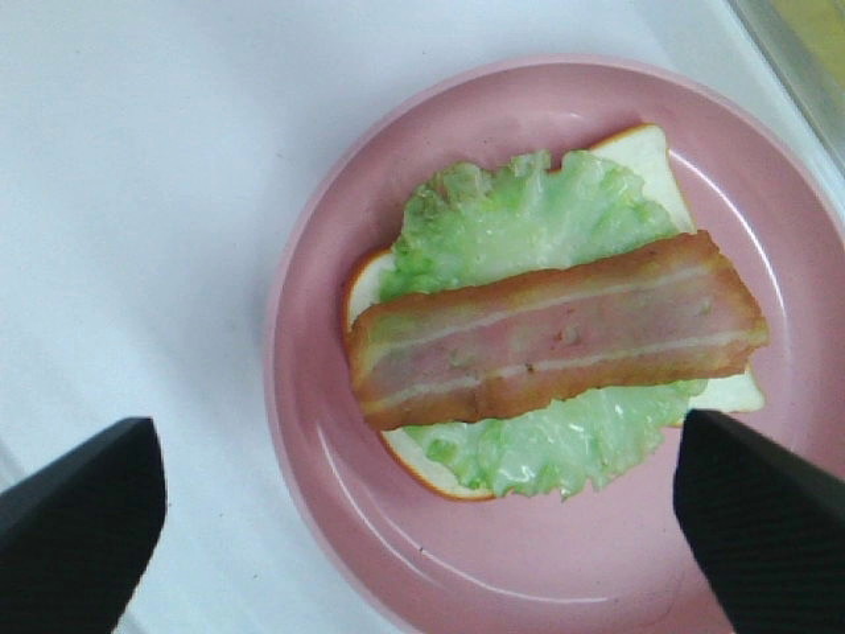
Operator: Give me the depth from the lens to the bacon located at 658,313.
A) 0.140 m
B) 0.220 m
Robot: B
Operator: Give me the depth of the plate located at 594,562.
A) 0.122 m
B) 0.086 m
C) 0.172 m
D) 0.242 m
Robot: D
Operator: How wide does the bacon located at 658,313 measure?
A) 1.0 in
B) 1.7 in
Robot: B
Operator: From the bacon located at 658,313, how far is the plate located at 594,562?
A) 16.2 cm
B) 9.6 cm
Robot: B
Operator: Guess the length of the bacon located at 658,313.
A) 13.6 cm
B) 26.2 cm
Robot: A
